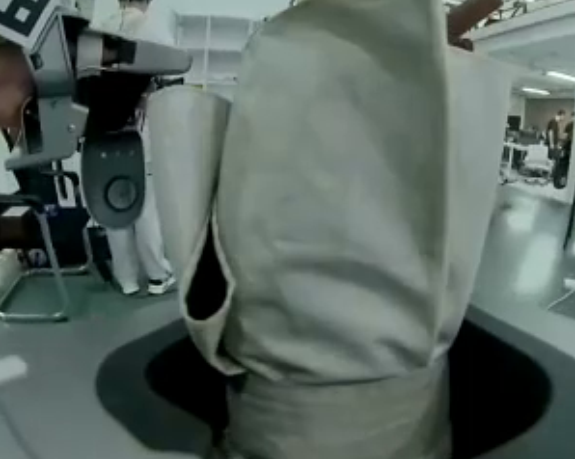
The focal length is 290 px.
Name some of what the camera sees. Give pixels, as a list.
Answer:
- folded umbrella [340, 188]

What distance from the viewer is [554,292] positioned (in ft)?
4.388

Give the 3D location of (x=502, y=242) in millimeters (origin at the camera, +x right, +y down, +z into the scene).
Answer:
(1760, 192, 2063)

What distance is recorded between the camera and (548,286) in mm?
1398

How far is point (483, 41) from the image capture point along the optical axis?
11.173 ft

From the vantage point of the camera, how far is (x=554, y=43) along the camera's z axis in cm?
238.0

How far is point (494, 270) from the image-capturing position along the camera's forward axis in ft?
5.555

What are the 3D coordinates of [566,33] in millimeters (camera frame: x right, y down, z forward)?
(3405, -2255, 2013)

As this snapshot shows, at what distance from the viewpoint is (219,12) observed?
222.6 cm

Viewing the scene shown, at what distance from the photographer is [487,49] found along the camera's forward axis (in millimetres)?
3392

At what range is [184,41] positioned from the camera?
2308 mm
